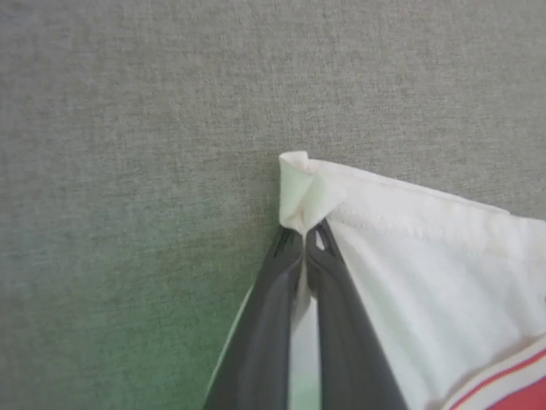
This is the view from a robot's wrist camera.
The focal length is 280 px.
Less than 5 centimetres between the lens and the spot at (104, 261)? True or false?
false
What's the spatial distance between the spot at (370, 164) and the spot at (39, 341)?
11.7 centimetres
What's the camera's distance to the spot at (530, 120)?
10.3 centimetres
